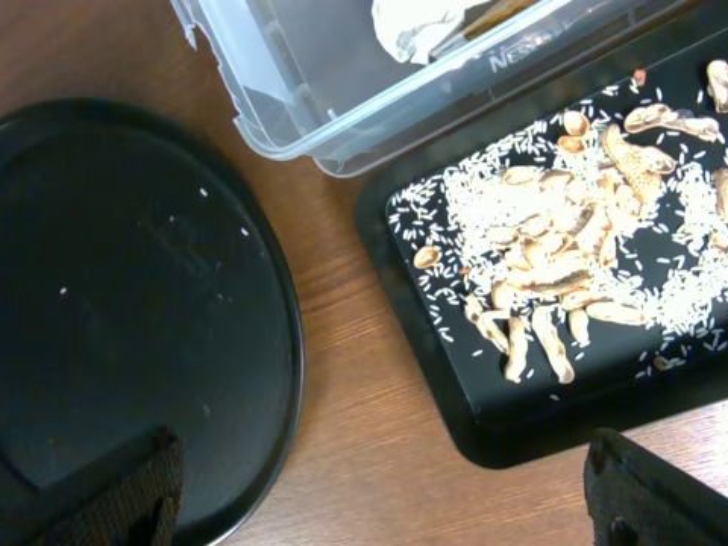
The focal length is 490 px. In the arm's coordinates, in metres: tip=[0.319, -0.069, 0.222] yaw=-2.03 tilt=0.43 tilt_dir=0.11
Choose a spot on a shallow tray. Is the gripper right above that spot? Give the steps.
Shallow tray: at (522, 422)
Where the gripper would land: (467, 303)
Error right in the image ≈ 0.036 m
Error up in the image ≈ -0.075 m
Image right, in the arm's axes = (cos(yaw), sin(yaw)) = (cos(-2.03), sin(-2.03)) = (-0.443, -0.896)
Image up, in the arm's axes = (-sin(yaw), cos(yaw)) = (0.896, -0.443)
Move = error right · image right + error up · image up = 0.036 · (-0.443, -0.896) + (-0.075) · (0.896, -0.443) = (-0.083, 0.001) m
Goal = tip + move = (0.319, -0.069) + (-0.083, 0.001) = (0.236, -0.068) m
Length of the move = √((-0.083)² + 0.001²) = 0.083 m
Lined up (within 0.02 m)? 0.083 ≥ 0.02, so no
